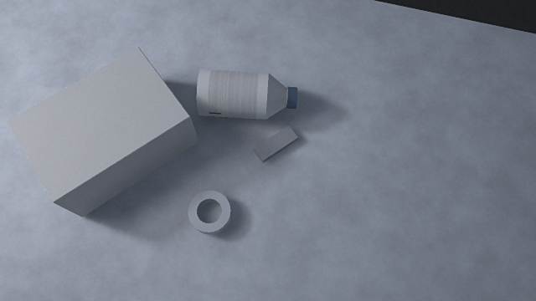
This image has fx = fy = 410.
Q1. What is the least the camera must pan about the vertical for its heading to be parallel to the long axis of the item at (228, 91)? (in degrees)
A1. 89

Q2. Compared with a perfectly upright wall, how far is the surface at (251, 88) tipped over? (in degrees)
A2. 79

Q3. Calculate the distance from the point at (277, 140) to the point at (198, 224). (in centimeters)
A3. 15.7

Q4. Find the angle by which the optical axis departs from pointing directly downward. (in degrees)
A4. 21

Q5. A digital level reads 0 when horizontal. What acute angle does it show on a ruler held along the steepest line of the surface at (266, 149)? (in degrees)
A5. 0

